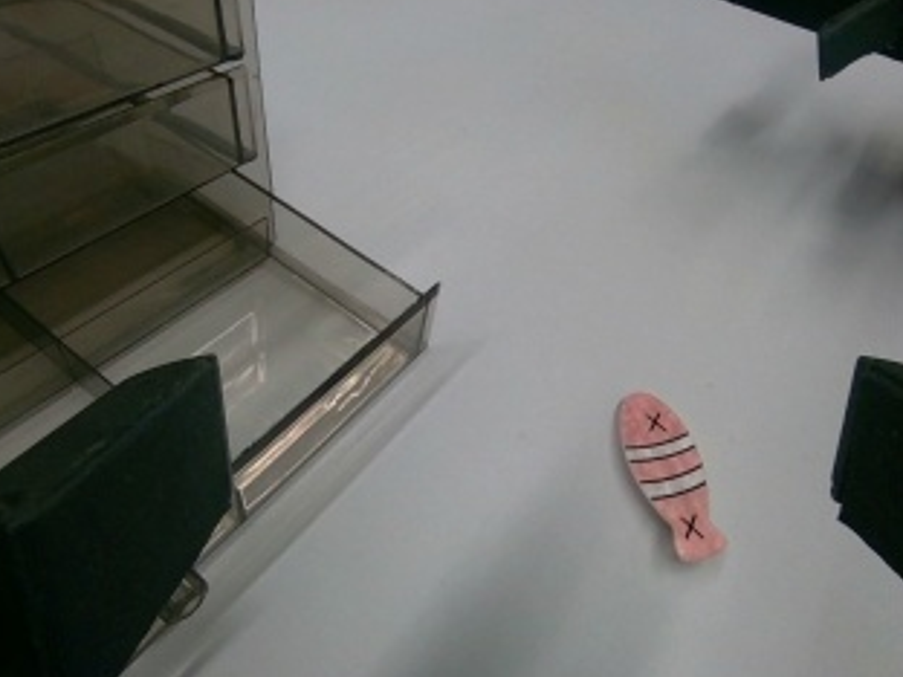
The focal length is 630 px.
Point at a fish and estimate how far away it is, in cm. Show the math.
Location: (667, 473)
Edge pixels: (628, 398), (715, 555)
Span in pixels = sqrt((715 - 628)^2 + (555 - 398)^2) = 179 px
Real span ≈ 5.4 cm
Depth = focal length * real span / span in pixels = 630 * 5.4 / 179 = 19.0 cm
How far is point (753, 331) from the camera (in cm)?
24.2
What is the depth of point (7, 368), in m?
0.174
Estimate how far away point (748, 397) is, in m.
0.218
